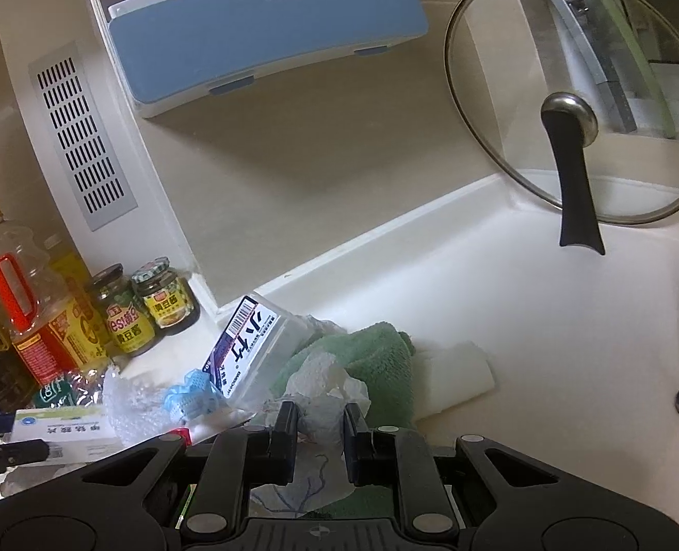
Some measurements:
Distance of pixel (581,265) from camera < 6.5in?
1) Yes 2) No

2

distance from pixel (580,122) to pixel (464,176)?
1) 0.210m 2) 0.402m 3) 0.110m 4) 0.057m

1

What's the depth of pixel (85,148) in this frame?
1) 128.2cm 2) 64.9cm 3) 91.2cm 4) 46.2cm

4

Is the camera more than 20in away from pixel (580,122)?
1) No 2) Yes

1

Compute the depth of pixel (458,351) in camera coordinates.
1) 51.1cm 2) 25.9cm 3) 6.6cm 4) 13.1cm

2

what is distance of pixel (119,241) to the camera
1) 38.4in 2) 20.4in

2

